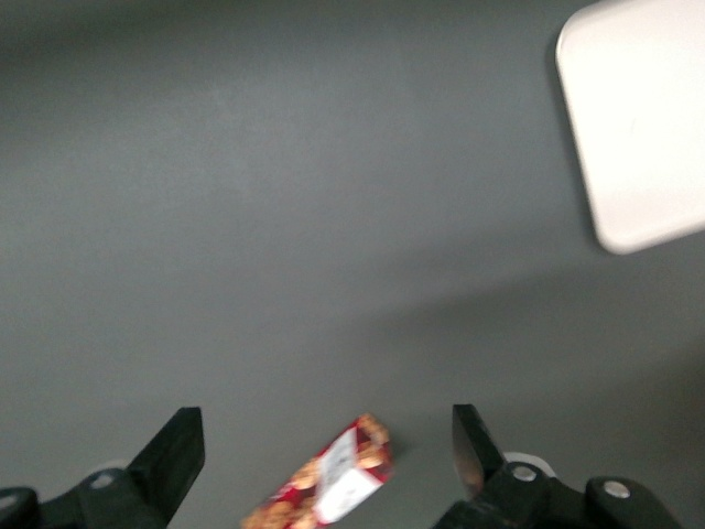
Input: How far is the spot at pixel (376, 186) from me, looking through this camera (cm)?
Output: 49.8 centimetres
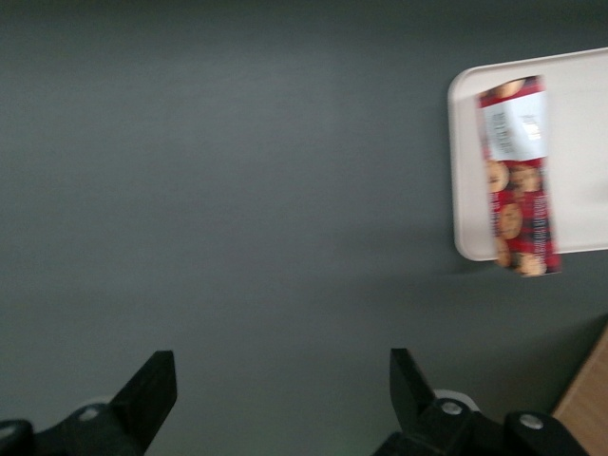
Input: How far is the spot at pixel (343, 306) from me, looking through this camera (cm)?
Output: 58.0 centimetres
